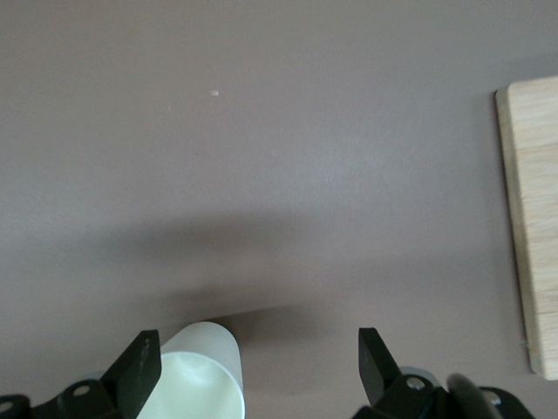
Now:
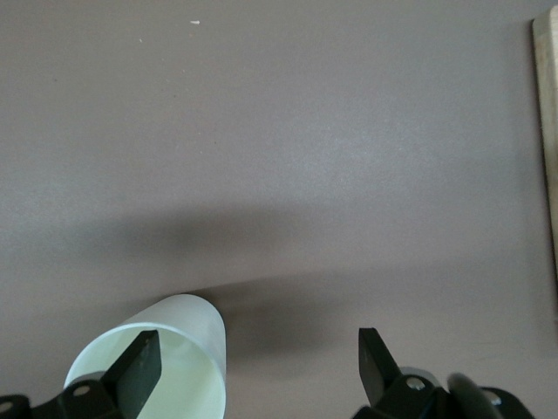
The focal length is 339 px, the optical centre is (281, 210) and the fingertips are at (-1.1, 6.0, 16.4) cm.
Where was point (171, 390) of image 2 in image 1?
[194, 405]
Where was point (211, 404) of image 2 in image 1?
[232, 415]
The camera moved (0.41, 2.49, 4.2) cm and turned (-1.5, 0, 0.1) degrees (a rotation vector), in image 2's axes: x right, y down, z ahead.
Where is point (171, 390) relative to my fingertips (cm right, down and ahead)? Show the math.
In image 1: (194, 405)
Lens distortion: small
Corrected for the turn = (194, 405) rotated by (1.5, 0, -0.1) degrees = (196, 394)
Parallax in x = 196 - 171 = 25 px
Pixels from centre = 196 - 281 = -85 px
Depth = (focal length * move right - pixels from centre * move ahead) / parallax = (339 * 0.41 - (-85) * 4.2) / 25 = (138.99 - (-357)) / 25 = 495.99 / 25 = 19.8 cm
Right of the camera = (x - centre x) * depth / focal length = (171 - 281) * 19.8 / 339 = -6.4 cm
Down from the camera = (y - centre y) * depth / focal length = (390 - 210) * 19.8 / 339 = 10.5 cm
From the fingertips = (right, down, depth) - fingertips = (-6.4, 10.5, 19.8) - (-1.1, 6.0, 16.4) = (-5.3, 4.5, 3.4) cm
Between the fingers? no
